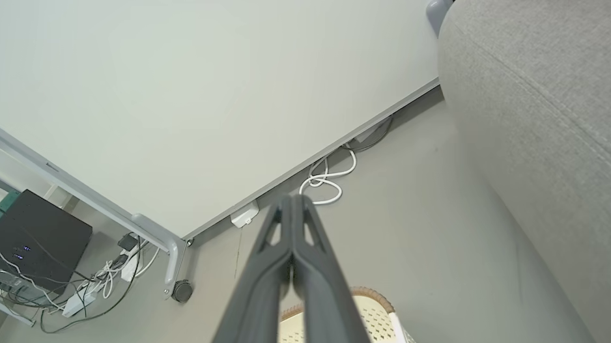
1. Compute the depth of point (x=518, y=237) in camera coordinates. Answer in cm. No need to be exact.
Roughly 50 centimeters.
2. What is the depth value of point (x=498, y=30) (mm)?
The camera is 304 millimeters from point (x=498, y=30).
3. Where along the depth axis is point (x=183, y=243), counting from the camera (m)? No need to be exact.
About 1.01 meters from the camera.
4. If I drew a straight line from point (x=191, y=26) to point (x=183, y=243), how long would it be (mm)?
It comes to 666 millimeters.
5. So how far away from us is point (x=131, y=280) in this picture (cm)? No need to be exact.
About 120 centimeters.
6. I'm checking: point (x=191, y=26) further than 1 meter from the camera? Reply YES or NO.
NO.
